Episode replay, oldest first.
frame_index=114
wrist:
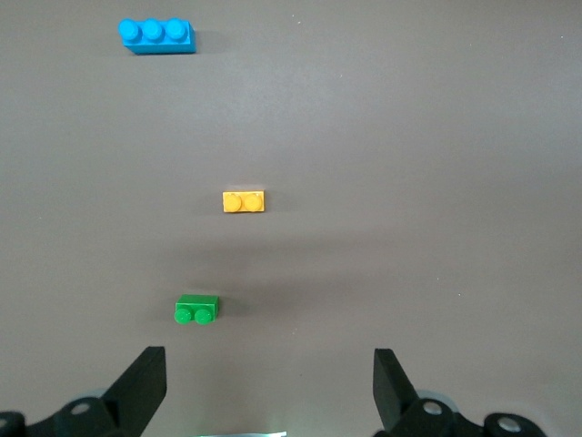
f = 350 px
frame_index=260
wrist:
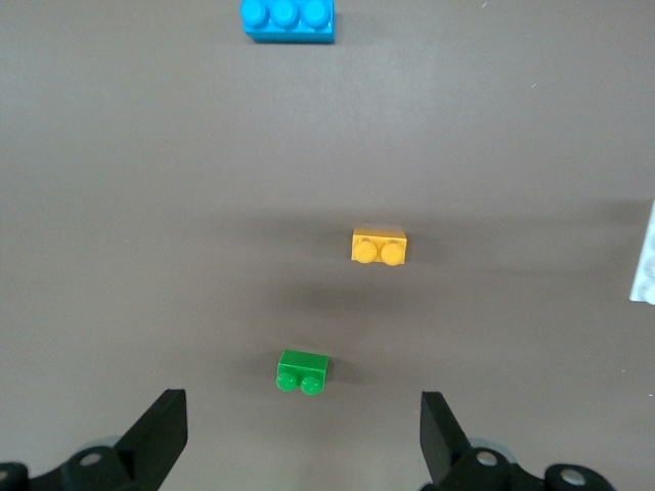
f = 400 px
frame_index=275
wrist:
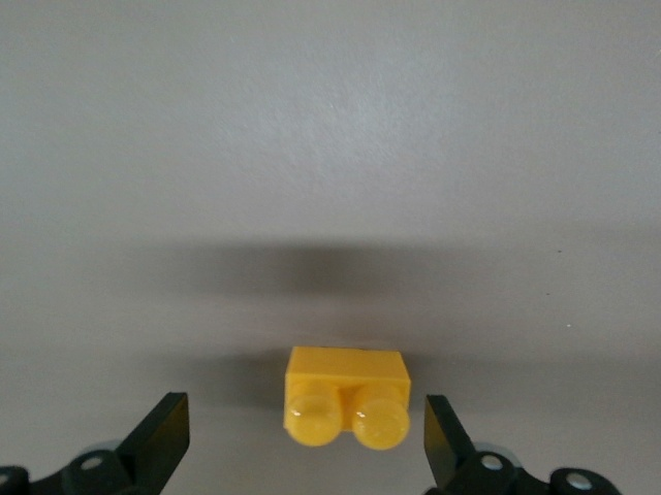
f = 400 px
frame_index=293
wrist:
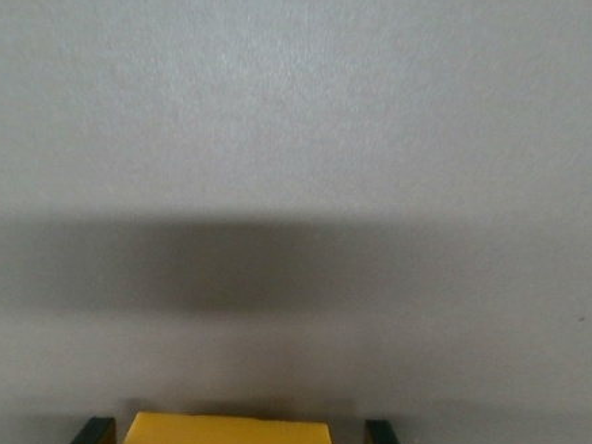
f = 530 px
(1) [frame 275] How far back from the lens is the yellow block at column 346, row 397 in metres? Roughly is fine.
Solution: Around 0.20m
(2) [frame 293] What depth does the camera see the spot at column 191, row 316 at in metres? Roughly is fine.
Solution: Around 0.16m
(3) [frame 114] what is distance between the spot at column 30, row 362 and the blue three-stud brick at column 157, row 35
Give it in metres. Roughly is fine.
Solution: Around 0.59m
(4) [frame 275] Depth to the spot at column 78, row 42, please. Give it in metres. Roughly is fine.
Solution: Around 0.21m
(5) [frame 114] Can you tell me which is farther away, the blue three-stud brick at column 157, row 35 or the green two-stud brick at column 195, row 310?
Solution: The green two-stud brick
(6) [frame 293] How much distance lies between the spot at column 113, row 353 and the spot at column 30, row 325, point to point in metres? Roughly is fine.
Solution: Around 0.03m
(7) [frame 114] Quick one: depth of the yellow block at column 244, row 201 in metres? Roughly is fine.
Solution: Around 0.54m
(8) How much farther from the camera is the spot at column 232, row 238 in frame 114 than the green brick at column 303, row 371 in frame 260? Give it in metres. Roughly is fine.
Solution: 0.08m
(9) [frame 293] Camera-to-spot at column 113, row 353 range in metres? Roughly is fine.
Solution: Around 0.16m
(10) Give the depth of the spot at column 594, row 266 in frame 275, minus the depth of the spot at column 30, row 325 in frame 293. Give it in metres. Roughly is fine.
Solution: 0.07m
